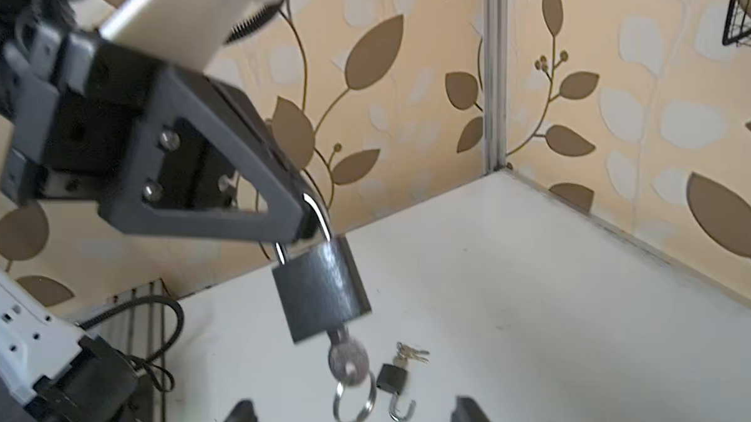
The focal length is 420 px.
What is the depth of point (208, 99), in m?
0.166
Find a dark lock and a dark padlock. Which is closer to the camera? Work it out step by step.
Dark lock: pixel (393, 376), depth ≈ 51.0 cm
Dark padlock: pixel (318, 282), depth ≈ 15.2 cm
Compare the depths: 15.2 < 51.0
Closer to the camera: dark padlock
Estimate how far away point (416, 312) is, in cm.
60.6
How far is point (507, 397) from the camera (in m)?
0.477
